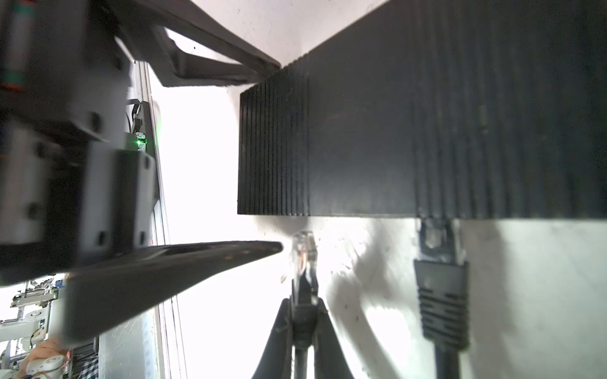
From the viewpoint of this photo, the spot at pixel (120, 47) is 109 mm away.
From the viewpoint of this photo, the spot at pixel (245, 326) is 148 mm away.
From the viewpoint of this photo, the spot at pixel (378, 21) is 70 mm away.
From the viewpoint of this photo, the spot at pixel (195, 16) is 99 mm away.
